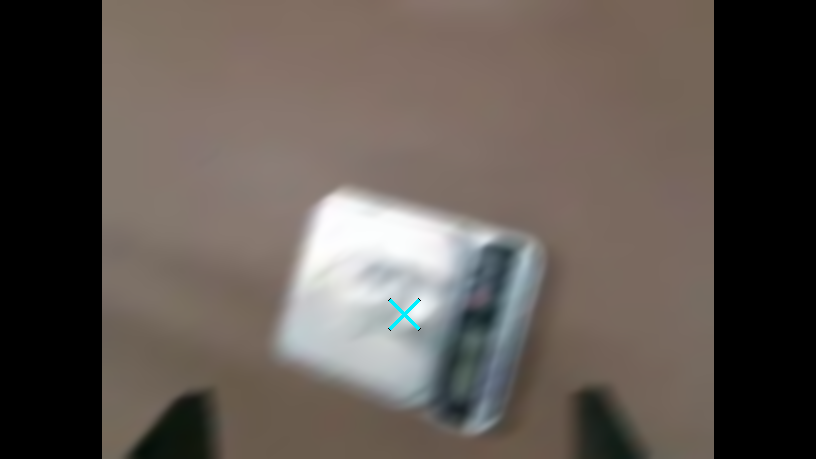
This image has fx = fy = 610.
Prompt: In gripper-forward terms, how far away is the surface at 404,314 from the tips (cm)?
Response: 31.2 cm.

